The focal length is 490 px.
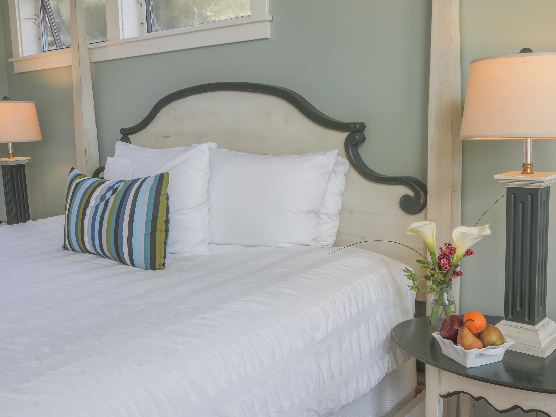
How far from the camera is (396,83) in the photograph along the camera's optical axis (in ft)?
5.99

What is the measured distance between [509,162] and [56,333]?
1.42 metres

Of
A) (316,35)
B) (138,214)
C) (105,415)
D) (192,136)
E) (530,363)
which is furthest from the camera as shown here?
(192,136)

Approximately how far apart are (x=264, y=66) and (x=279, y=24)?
0.19 metres

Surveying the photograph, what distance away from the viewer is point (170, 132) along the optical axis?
245 cm

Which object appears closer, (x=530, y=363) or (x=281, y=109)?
(x=530, y=363)

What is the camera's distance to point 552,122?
1150mm

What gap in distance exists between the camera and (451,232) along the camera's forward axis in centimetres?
165

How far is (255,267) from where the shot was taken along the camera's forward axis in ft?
5.11

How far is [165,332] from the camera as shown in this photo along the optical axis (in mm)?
1047

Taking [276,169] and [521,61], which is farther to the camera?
[276,169]

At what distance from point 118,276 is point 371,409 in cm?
91

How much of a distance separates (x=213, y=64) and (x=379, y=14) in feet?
2.84

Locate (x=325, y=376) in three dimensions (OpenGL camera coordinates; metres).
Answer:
(0.12, -0.44, -1.27)

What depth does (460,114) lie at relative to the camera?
163 centimetres

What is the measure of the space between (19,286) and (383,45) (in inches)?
58.7

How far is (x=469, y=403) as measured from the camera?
1655 mm

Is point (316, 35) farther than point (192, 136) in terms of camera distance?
No

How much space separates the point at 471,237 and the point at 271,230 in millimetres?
730

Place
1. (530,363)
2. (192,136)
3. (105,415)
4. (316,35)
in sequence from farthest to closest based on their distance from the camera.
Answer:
(192,136), (316,35), (530,363), (105,415)

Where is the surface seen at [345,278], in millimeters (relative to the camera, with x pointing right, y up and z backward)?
(204, -211, -1467)

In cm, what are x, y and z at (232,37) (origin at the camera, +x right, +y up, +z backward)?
(-21, 79, -224)

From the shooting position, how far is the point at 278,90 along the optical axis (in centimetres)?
204
